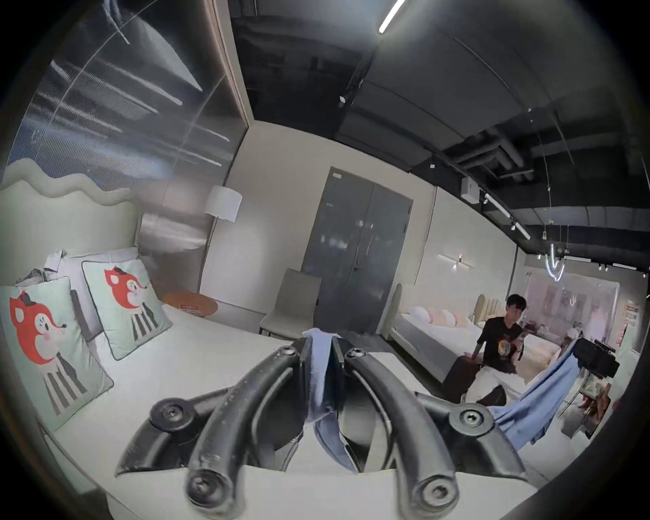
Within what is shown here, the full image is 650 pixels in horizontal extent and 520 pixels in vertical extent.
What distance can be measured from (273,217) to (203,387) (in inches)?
89.37

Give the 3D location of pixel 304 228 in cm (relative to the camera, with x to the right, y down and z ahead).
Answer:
(-28.2, -42.8, 261.0)

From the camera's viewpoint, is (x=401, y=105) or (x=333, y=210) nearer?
(x=401, y=105)

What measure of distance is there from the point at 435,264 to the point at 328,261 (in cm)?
191.9

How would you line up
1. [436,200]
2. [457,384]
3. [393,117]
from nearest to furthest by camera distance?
[457,384], [393,117], [436,200]

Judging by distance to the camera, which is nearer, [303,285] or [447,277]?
[303,285]

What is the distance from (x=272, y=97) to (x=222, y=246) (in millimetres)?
2525

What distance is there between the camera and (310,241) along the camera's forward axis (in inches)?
104.22

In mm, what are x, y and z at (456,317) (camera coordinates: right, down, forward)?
(2209, 963, 2662)

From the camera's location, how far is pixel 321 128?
98.68 inches

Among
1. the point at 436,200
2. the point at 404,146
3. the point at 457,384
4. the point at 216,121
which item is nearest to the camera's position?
the point at 457,384

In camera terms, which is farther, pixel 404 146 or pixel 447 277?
pixel 447 277

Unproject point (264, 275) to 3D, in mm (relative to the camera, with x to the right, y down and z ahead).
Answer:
(-840, 219, 2553)

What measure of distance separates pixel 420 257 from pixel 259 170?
2.860m

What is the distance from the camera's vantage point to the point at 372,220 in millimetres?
2782

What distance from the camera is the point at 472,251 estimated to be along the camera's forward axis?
10.501 feet

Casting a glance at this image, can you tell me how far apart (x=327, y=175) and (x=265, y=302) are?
2.004 meters

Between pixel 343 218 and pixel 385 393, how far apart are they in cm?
273.2

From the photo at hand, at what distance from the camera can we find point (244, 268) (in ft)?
8.164

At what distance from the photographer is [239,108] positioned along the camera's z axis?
69.99 inches

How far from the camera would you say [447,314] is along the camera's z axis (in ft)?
8.555

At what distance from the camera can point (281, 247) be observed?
2.570 metres

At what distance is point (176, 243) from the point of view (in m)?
1.535
